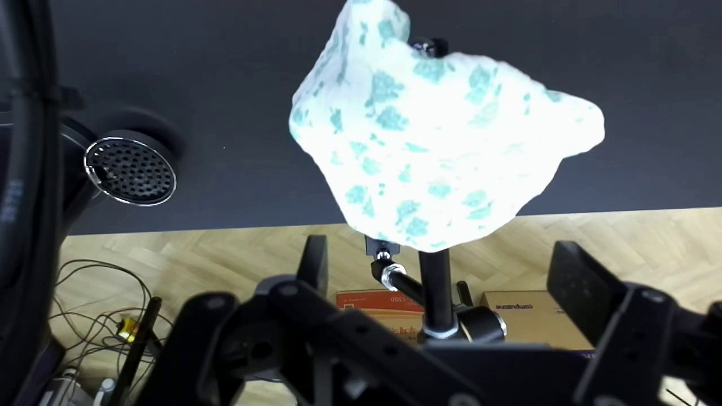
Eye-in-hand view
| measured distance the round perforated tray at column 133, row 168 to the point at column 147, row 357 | 196 cm. |
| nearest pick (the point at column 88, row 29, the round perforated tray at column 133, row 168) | The point at column 88, row 29. |
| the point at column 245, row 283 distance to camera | 196 cm. |
